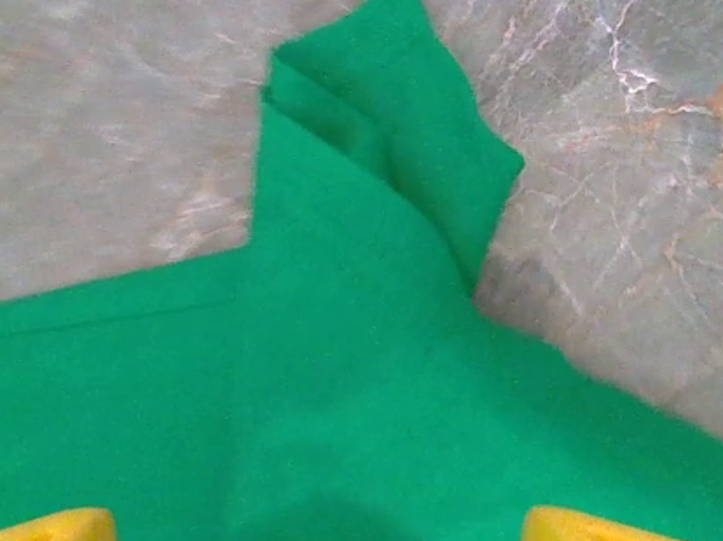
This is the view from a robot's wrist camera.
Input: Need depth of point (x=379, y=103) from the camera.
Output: 18.7 centimeters
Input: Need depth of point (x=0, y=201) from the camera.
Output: 21.0 centimeters
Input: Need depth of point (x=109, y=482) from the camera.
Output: 19.5 centimeters
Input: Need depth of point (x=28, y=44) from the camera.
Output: 21.1 centimeters
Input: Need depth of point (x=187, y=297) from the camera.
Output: 19.6 centimeters
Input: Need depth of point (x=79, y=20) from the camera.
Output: 20.7 centimeters
